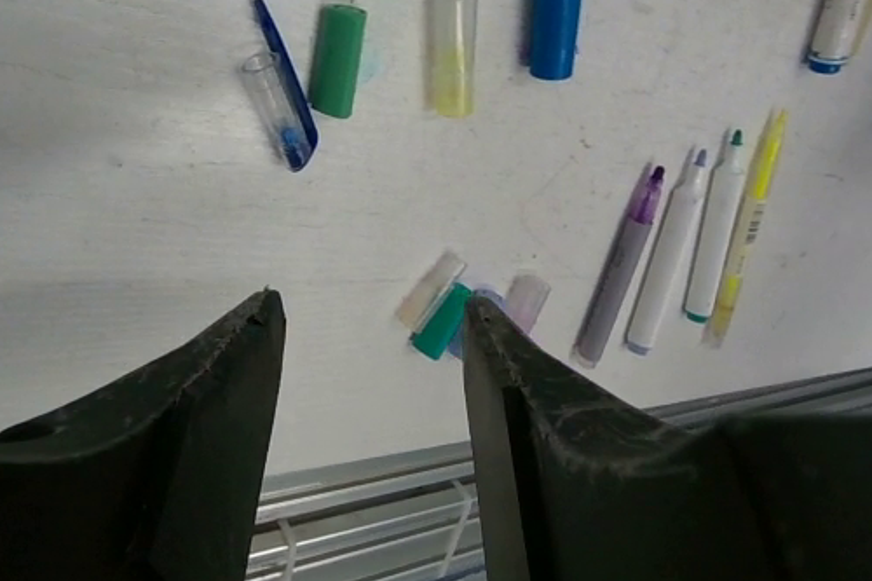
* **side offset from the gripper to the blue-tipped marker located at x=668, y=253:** 134 millimetres to the right
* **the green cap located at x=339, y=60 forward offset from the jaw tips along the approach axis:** 79 millimetres
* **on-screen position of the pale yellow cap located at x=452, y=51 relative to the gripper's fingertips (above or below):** Above
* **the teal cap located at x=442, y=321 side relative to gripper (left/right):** Right
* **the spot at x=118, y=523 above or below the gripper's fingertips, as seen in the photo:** Below
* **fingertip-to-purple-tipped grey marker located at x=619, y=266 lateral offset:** 106 millimetres to the right
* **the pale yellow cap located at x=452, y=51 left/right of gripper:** Right
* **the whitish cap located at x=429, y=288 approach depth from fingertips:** 71 millimetres
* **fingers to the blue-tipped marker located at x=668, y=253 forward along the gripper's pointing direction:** 116 millimetres
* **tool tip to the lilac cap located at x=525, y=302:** 157 millimetres
